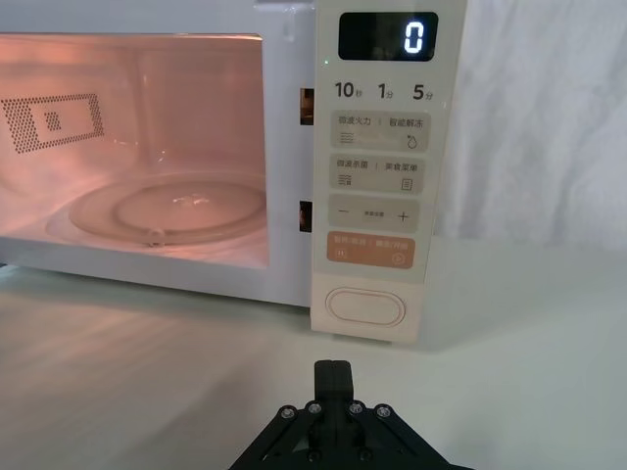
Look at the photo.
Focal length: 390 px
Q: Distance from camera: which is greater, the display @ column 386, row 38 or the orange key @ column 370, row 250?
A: orange key
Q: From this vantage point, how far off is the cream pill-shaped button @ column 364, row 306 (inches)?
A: 10.9
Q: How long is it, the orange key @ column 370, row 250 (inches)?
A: 2.2
